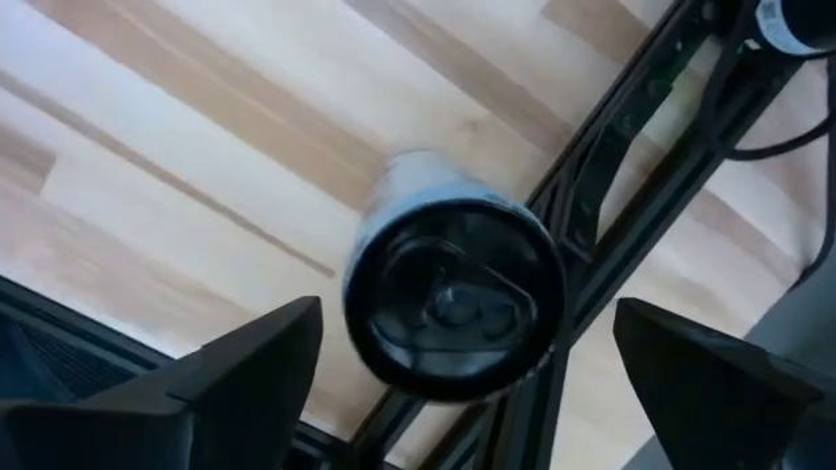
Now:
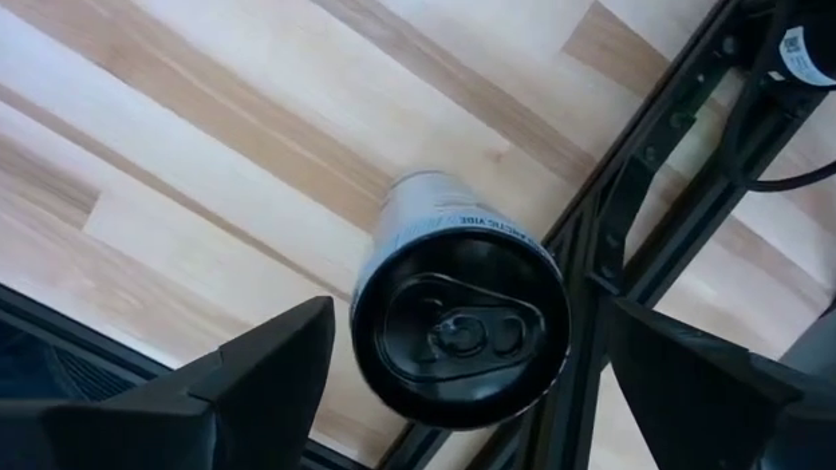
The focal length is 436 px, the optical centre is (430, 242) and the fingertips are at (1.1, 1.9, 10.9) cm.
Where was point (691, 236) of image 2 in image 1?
[668, 206]
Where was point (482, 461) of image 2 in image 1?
[455, 435]
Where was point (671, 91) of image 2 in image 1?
[649, 59]
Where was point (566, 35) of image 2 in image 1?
[547, 0]
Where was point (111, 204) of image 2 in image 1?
[70, 168]
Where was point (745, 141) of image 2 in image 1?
[722, 110]
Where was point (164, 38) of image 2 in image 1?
out of view
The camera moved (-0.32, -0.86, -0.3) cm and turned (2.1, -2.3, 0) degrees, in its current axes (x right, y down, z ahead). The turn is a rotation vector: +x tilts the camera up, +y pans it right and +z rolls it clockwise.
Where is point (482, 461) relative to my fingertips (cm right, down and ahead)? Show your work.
In image 1: (455, 435)
Lens distortion: small
Without the rotation = (455, 435) rotated by (-2.1, 2.3, 0) degrees = (473, 455)
Parallax in x = 473 - 482 = -9 px, too small to triangulate
Depth ≈ 30.2 cm
Right of the camera = (x - centre x) × depth / focal length = (482 - 430) × 30.2 / 436 = 3.6 cm
Down from the camera = (y - centre y) × depth / focal length = (461 - 242) × 30.2 / 436 = 15.2 cm
From the fingertips = (right, down, depth) - fingertips = (3.6, 15.2, 30.2) - (1.1, 1.9, 10.9) = (2.5, 13.3, 19.3) cm
Between the fingers? no
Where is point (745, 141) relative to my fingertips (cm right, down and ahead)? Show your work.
In image 1: (722, 110)
Lens distortion: small
Without the rotation = (722, 110) rotated by (-2.1, 2.3, 0) degrees = (745, 124)
Parallax in y = 124 - 141 = -17 px
Pixels from centre = 124 - 242 = -118 px
Depth = (focal length × move down - pixels from centre × move ahead) / parallax = (436 × (-0.86) - (-118) × (-0.3)) / (-17) = (-374.96 - 35.4) / (-17) = -410.36 / (-17) = 24.1 cm
Right of the camera ≈ 17.6 cm
Down from the camera ≈ -5.7 cm
From the fingertips = (right, down, depth) - fingertips = (17.6, -5.7, 24.1) - (1.1, 1.9, 10.9) = (16.5, -7.6, 13.2) cm
Between the fingers? no
